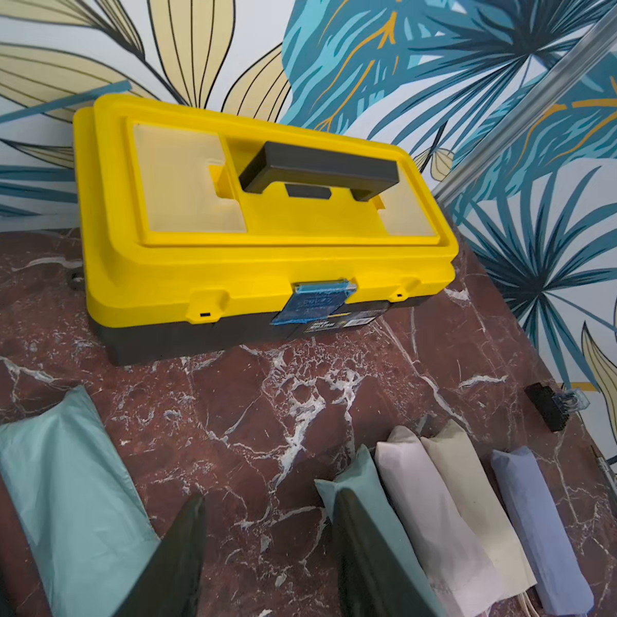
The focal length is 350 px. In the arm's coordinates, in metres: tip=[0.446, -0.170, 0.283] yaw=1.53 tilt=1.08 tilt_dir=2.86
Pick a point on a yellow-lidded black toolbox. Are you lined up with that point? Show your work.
Yellow-lidded black toolbox: pixel (259, 230)
Going straight down, the gripper lands at: (150, 528)
Gap right in the image ≈ 0.028 m
Gap up in the image ≈ 0.177 m
Image right, in the arm's axes = (cos(yaw), sin(yaw)) = (cos(1.53), sin(1.53)) = (0.041, 0.999)
Image up, in the arm's axes = (-sin(yaw), cos(yaw)) = (-0.999, 0.041)
Move = gap right × image right + gap up × image up = 0.028 × (0.041, 0.999) + 0.177 × (-0.999, 0.041) = (-0.176, 0.035) m
New position = tip + move = (0.446, -0.170) + (-0.176, 0.035) = (0.270, -0.135) m
Distance to move = √((-0.176)² + 0.035²) = 0.179 m
Lined up (within 0.02 m)? 0.179 ≥ 0.02, so no
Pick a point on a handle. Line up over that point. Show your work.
Handle: pixel (283, 161)
Going straight down, the gripper lands at: (150, 528)
Gap right in the image ≈ 0.027 m
Gap up in the image ≈ 0.199 m
Image right, in the arm's axes = (cos(yaw), sin(yaw)) = (cos(1.53), sin(1.53)) = (0.041, 0.999)
Image up, in the arm's axes = (-sin(yaw), cos(yaw)) = (-0.999, 0.041)
Move = gap right × image right + gap up × image up = 0.027 × (0.041, 0.999) + 0.199 × (-0.999, 0.041) = (-0.198, 0.035) m
New position = tip + move = (0.446, -0.170) + (-0.198, 0.035) = (0.248, -0.135) m
Distance to move = √((-0.198)² + 0.035²) = 0.201 m
Already lined up (within 0.02 m)? 0.201 ≥ 0.02, so no
